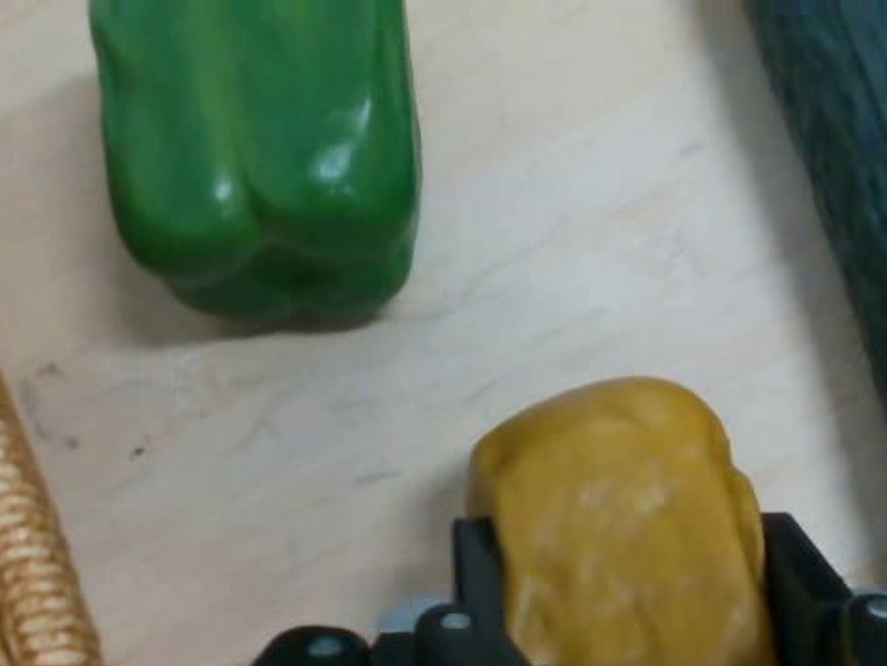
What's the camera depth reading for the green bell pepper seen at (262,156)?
Maybe 21.0 cm.
